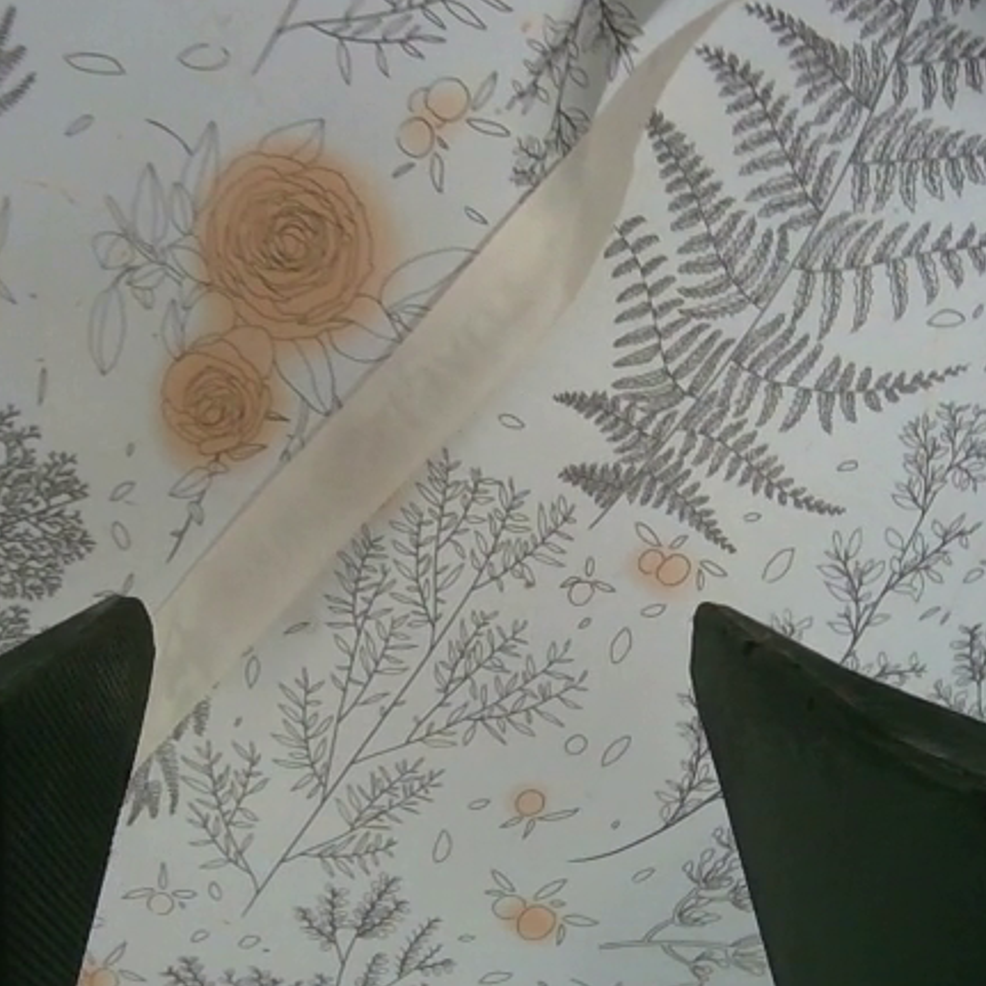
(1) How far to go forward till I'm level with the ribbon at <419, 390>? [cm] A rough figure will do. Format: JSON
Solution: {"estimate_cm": 8}
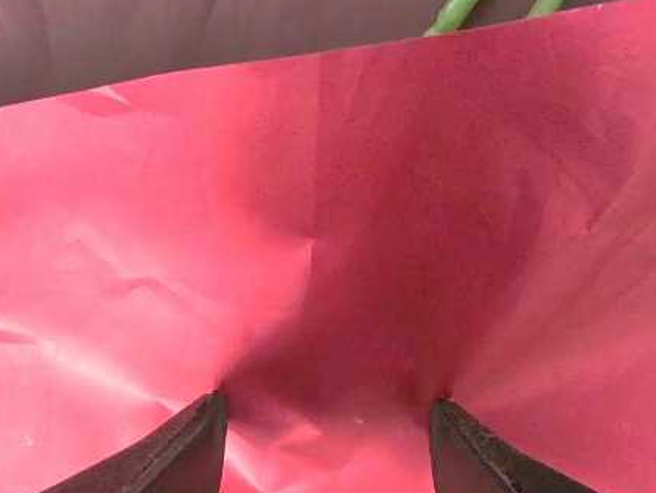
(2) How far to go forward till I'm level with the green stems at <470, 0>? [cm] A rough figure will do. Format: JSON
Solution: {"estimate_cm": 5}
